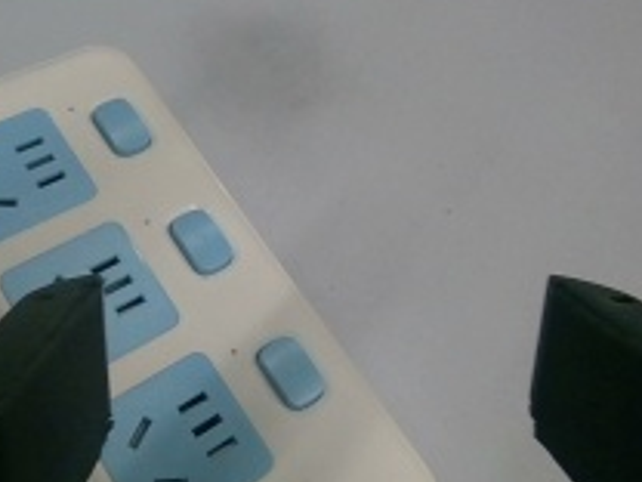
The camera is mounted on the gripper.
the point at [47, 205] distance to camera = 17.1 cm
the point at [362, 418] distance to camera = 16.8 cm
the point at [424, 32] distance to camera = 27.9 cm
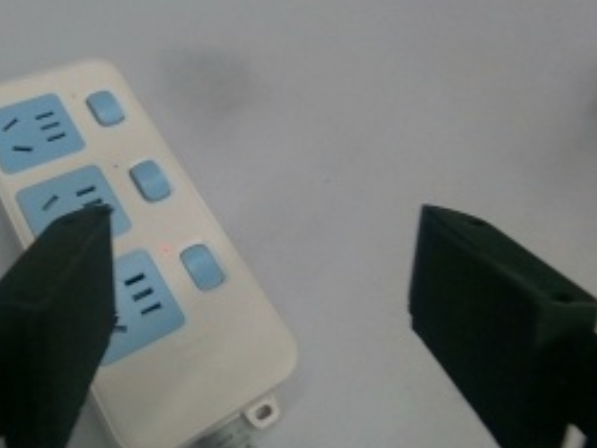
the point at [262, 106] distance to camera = 28.3 cm
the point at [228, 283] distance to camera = 19.5 cm
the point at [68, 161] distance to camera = 19.7 cm
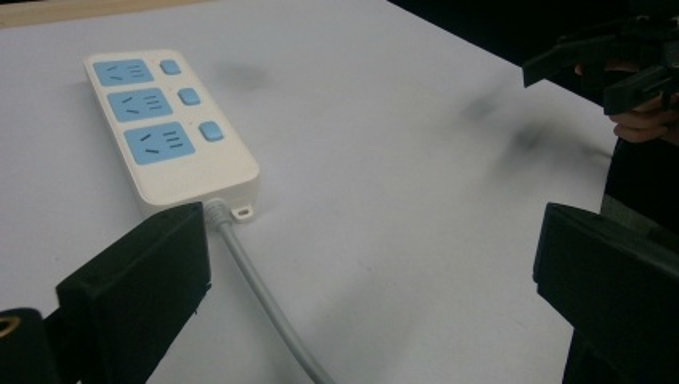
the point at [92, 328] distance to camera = 5.5 cm
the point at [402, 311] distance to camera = 21.0 cm
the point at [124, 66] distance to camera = 26.0 cm
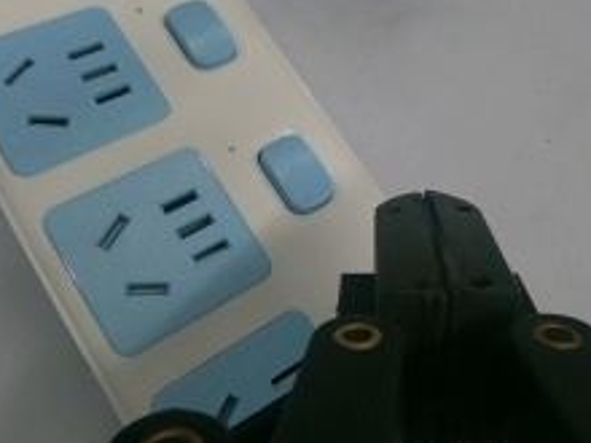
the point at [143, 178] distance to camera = 12.7 cm
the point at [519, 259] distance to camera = 16.7 cm
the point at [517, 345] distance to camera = 6.8 cm
